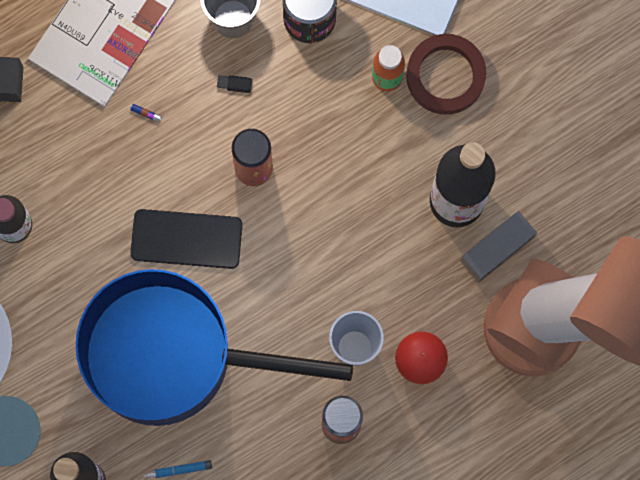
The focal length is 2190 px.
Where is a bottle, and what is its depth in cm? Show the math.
Location: (388, 68)
Edges: (373, 66), (403, 70)
Apparent size = sqrt((403 - 373)^2 + (70 - 66)^2) = 30 px
Physical size ≈ 4.2 cm
Distance = focal length * physical size / apparent size = 2190 * 4.2 / 30 = 306.6 cm
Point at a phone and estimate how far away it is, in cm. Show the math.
Location: (186, 238)
Edges: (132, 234), (240, 243)
Apparent size = sqrt((240 - 132)^2 + (243 - 234)^2) = 108 px
Physical size ≈ 14.8 cm
Distance = focal length * physical size / apparent size = 2190 * 14.8 / 108 = 300.1 cm
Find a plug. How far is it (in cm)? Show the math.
Location: (235, 83)
Edges: (217, 81), (251, 85)
Apparent size = sqrt((251 - 217)^2 + (85 - 81)^2) = 34 px
Physical size ≈ 4.7 cm
Distance = focal length * physical size / apparent size = 2190 * 4.7 / 34 = 302.7 cm
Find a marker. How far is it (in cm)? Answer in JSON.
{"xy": [180, 469], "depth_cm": 295.1}
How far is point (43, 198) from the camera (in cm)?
302.8
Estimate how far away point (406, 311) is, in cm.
300.3
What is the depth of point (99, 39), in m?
3.057
